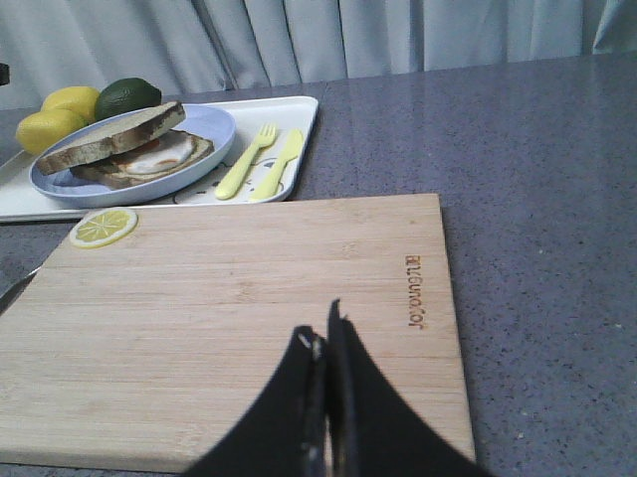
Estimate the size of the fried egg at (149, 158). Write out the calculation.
Physical span ≈ 8.2 cm
Edge pixels: (123, 170), (193, 139)
Apparent span = √((193 − 123)² + (170 − 139)²) = 77 px
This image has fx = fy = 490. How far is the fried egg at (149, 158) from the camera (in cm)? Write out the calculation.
Distance from the camera = focal length × physical span ÷ apparent span = 490 × 8.2 ÷ 77 = 52.2 cm
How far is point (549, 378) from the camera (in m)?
0.28
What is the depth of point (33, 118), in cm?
61.9
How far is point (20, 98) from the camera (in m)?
0.84
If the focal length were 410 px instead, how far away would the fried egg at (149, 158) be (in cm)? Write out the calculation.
Distance from the camera = focal length × physical span ÷ apparent span = 410 × 8.2 ÷ 77 = 43.7 cm
